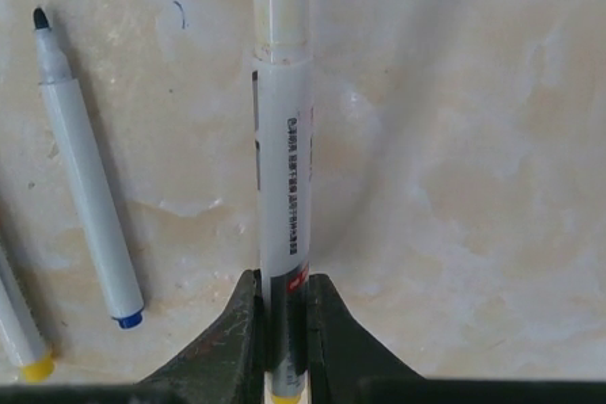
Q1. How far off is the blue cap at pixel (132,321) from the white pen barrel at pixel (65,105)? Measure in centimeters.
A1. 6.3

